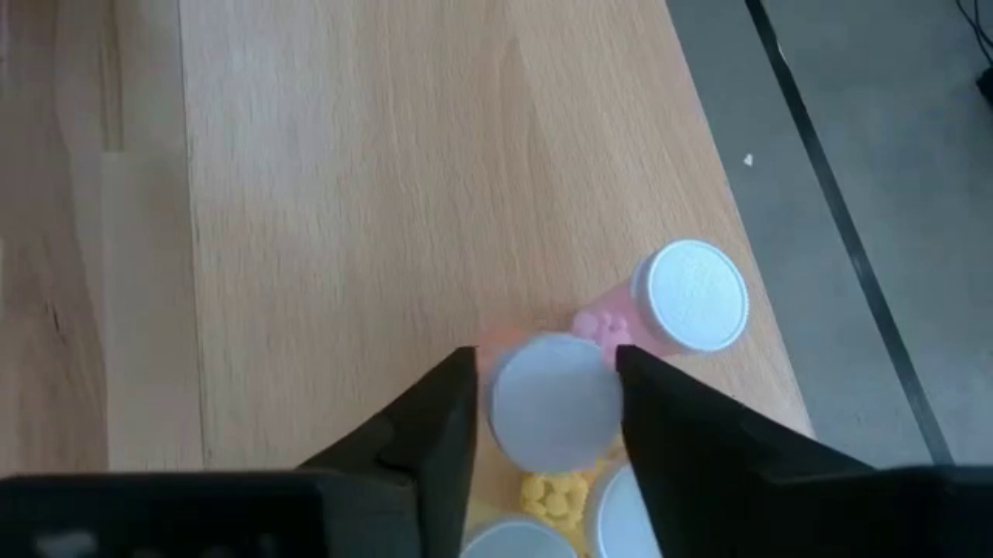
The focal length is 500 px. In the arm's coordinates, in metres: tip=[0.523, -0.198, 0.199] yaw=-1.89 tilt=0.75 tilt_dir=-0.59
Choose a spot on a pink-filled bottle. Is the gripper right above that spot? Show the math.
Pink-filled bottle: at (694, 295)
Where the gripper would land: (555, 363)
Error right in the image ≈ 0.030 m
Error up in the image ≈ 0.015 m
Image right, in the arm's axes = (cos(yaw), sin(yaw)) = (cos(-1.89), sin(-1.89)) = (-0.314, -0.949)
Image up, in the arm's axes = (-sin(yaw), cos(yaw)) = (0.949, -0.314)
Move = error right × image right + error up × image up = 0.030 × (-0.314, -0.949) + 0.015 × (0.949, -0.314) = (0.005, -0.033) m
Target = tip + move = (0.523, -0.198) + (0.005, -0.033) = (0.528, -0.231) m
Length of the move = √(0.005² + (-0.033)²) = 0.033 m
Lined up (within 0.02 m)? 0.033 ≥ 0.02, so no
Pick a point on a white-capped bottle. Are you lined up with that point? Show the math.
White-capped bottle: at (556, 411)
Where the gripper would land: (555, 363)
Error right in the image ≈ -0.003 m
Error up in the image ≈ -0.010 m
Image right, in the arm's axes = (cos(yaw), sin(yaw)) = (cos(-1.89), sin(-1.89)) = (-0.314, -0.949)
Image up, in the arm's axes = (-sin(yaw), cos(yaw)) = (0.949, -0.314)
Move = error right × image right + error up × image up = -0.003 × (-0.314, -0.949) + (-0.010) × (0.949, -0.314) = (-0.009, 0.006) m
Target = tip + move = (0.523, -0.198) + (-0.009, 0.006) = (0.514, -0.192) m
Length of the move = √((-0.009)² + 0.006²) = 0.011 m
Lined up (within 0.02 m)? 0.011 < 0.02, so yes
